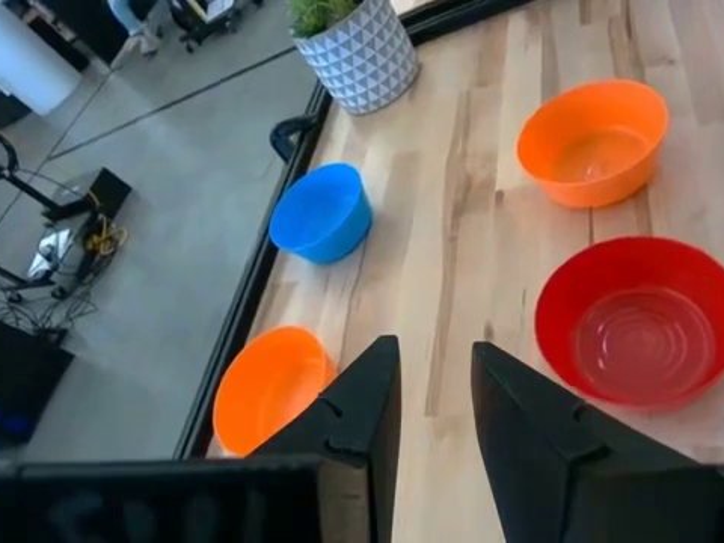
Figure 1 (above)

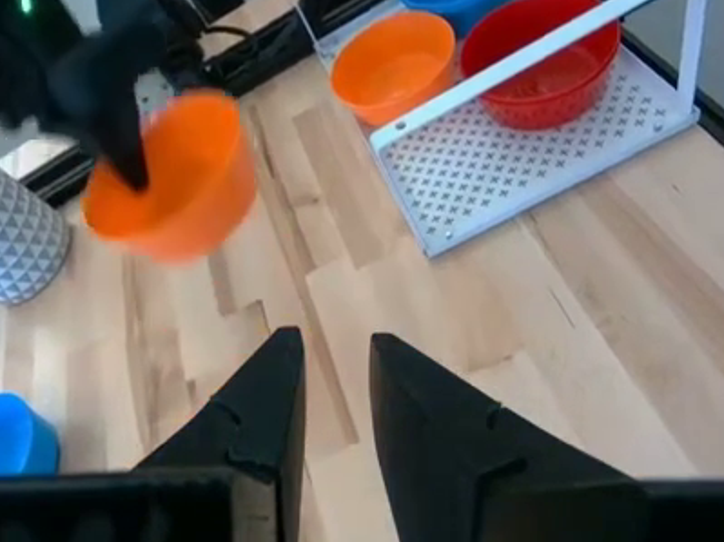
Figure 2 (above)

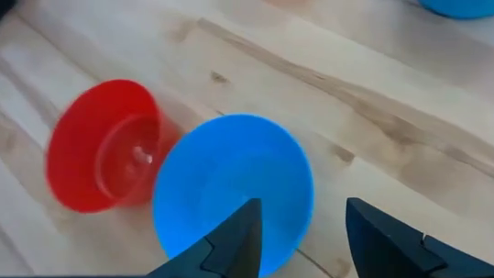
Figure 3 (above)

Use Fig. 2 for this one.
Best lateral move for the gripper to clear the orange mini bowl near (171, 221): right.
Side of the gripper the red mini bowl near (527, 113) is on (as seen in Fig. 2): right
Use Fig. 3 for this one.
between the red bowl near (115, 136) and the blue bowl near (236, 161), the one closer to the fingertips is the blue bowl.
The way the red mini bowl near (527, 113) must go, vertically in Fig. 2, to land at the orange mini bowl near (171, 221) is down.
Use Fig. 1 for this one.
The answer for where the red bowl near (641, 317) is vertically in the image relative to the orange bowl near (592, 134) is down.
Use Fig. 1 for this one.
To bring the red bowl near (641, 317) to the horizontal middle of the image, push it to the left.
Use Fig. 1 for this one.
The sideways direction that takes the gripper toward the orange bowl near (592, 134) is right.
